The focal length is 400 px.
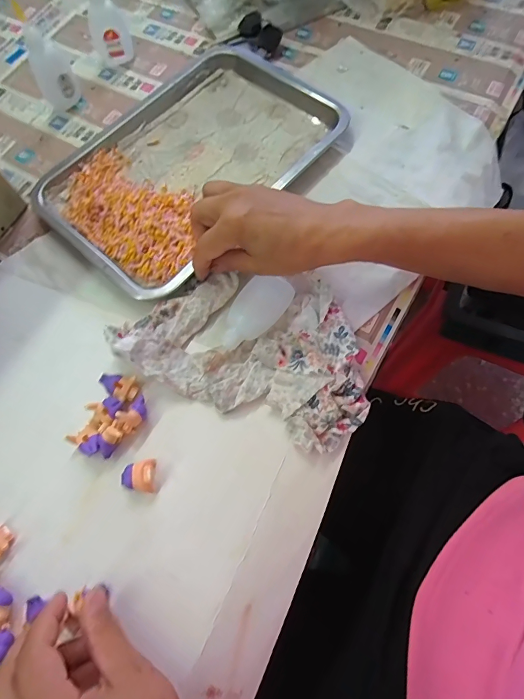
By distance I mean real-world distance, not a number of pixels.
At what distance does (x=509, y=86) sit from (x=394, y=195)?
213 mm

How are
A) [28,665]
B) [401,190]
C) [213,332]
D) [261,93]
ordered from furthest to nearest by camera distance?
1. [261,93]
2. [401,190]
3. [213,332]
4. [28,665]

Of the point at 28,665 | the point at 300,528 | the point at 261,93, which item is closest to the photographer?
the point at 28,665

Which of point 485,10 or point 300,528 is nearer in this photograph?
point 300,528

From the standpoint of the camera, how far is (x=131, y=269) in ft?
1.29

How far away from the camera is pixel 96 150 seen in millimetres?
444

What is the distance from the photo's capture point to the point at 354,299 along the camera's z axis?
1.223 feet

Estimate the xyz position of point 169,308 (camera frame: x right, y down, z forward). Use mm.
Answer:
(-85, -38, 368)

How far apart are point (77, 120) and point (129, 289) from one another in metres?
0.27

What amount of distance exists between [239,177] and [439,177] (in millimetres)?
207

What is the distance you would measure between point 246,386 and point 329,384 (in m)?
0.07

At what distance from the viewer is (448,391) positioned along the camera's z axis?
40.16 inches

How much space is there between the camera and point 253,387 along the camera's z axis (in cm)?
33.9

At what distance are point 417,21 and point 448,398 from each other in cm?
79.5

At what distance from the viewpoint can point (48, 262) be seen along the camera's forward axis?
1.345 feet

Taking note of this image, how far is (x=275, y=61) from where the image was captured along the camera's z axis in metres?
0.49

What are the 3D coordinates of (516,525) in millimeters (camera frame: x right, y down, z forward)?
(198, 137, 312)

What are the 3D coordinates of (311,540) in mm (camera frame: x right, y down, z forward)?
(38, 148, 309)

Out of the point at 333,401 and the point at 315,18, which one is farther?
the point at 315,18

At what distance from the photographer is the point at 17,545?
0.31m

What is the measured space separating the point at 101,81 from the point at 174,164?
0.18m

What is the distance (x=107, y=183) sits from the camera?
17.00 inches

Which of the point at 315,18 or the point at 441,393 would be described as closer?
the point at 315,18
